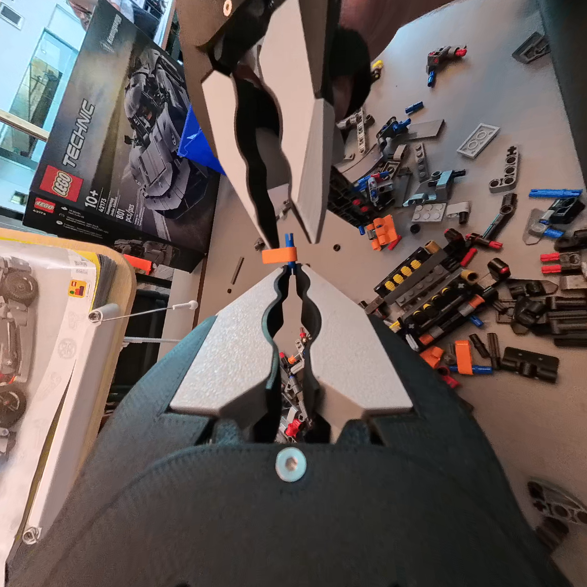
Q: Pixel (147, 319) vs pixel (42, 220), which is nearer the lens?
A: Pixel (42, 220) is nearer.
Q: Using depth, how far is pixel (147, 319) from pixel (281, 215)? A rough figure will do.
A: Around 45 inches, point to point.
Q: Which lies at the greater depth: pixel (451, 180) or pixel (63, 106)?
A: Farther: pixel (63, 106)
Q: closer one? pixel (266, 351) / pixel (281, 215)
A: Pixel (266, 351) sits closer.
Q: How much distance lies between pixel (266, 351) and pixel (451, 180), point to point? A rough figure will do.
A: Roughly 9 inches in a straight line.
